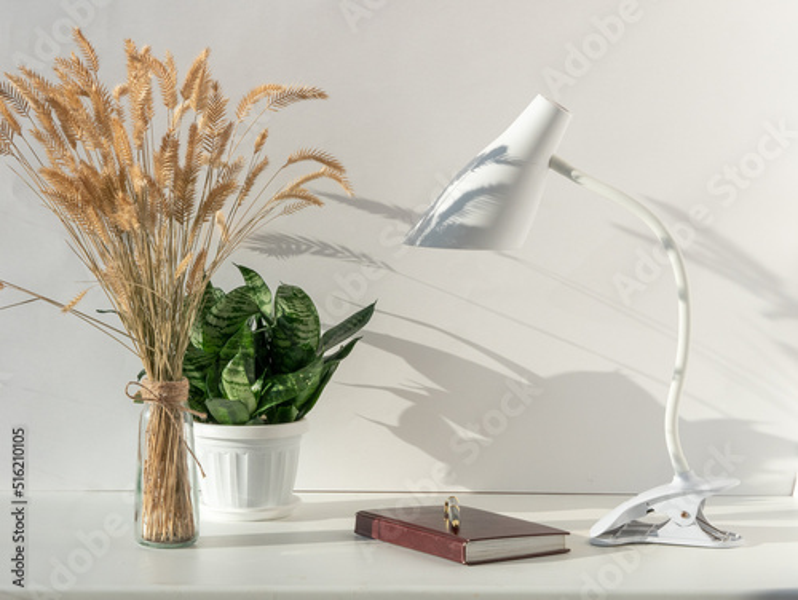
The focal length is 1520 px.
* **range to the lamp gooseneck arm:** 1.29 m
* **camera-to-red notebook distance:** 1.21 m
* **the white desk lamp depth (from camera):** 1.23 m
* **the white ceramic pot observed depth:** 1.34 m
* **depth at the glass vase:** 1.25 m
